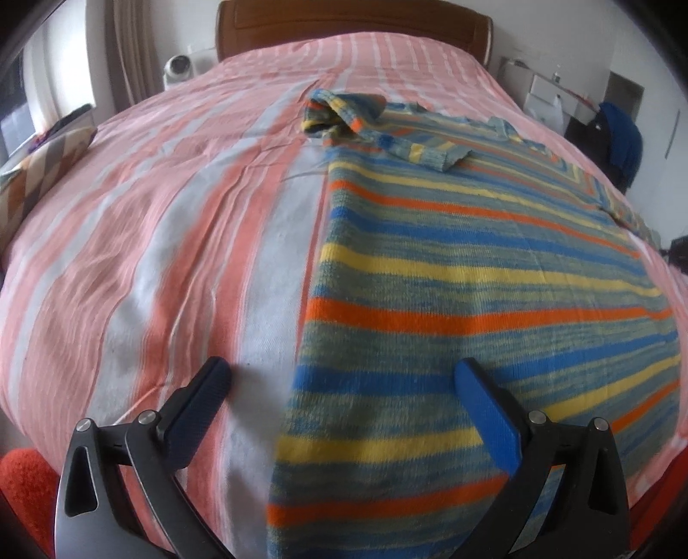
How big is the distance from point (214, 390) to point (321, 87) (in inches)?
21.46

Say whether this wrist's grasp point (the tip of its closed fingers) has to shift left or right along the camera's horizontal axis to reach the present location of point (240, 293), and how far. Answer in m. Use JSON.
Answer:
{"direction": "left", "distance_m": 0.048}

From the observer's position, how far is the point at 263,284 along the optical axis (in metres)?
0.125

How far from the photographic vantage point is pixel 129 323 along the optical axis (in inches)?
4.07

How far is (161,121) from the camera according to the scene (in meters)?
0.334

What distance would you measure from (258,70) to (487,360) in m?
1.017

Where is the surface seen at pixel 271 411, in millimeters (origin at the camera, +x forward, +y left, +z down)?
(90, 26, 47)

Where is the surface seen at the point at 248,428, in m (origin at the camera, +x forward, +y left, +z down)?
(0.085, 0.034, 0.053)

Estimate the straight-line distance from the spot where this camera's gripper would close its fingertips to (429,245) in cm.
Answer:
7.6

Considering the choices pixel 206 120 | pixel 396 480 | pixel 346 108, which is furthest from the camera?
pixel 206 120

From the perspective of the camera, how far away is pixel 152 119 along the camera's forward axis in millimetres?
357

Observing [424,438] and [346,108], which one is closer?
[424,438]

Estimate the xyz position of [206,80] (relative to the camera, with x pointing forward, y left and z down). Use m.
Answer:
(0.630, 0.469, -0.710)

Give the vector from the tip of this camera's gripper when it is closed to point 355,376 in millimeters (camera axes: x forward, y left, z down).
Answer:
(-35, -5, -1)

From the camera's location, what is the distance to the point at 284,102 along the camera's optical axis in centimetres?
33.8

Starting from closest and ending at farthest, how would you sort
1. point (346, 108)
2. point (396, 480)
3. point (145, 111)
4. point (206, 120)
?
1. point (396, 480)
2. point (346, 108)
3. point (206, 120)
4. point (145, 111)

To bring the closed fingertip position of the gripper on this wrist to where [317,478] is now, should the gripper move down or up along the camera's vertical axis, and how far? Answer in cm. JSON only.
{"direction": "down", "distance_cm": 3.1}

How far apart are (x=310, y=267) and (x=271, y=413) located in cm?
7.2

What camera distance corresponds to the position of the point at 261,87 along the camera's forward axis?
1.452ft

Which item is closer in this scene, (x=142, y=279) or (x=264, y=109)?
(x=142, y=279)

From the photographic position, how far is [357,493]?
2.80 inches

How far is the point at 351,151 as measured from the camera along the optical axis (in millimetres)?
203

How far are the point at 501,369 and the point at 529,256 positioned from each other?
0.301 ft

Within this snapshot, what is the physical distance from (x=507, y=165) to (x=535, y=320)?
9.00 inches

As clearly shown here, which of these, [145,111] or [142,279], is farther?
[145,111]

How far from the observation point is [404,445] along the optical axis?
82 millimetres

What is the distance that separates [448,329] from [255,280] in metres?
0.093
